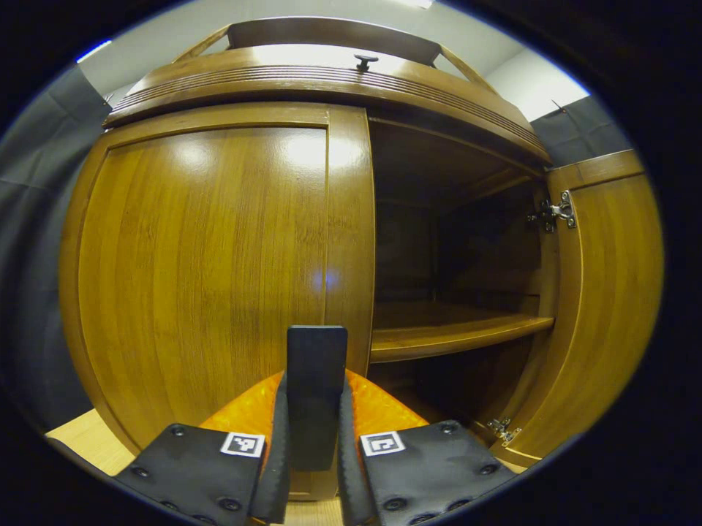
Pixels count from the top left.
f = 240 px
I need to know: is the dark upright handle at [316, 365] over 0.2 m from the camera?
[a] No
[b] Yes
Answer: [a] No
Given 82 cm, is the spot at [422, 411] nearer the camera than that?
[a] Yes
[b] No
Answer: [a] Yes
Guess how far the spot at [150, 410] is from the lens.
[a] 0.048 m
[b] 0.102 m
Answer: [b] 0.102 m
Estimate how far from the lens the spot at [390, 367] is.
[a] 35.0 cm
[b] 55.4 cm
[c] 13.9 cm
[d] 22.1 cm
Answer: [b] 55.4 cm
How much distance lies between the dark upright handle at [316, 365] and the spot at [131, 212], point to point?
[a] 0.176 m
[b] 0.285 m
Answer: [a] 0.176 m
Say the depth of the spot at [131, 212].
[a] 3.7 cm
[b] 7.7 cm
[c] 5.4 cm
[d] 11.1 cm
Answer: [d] 11.1 cm
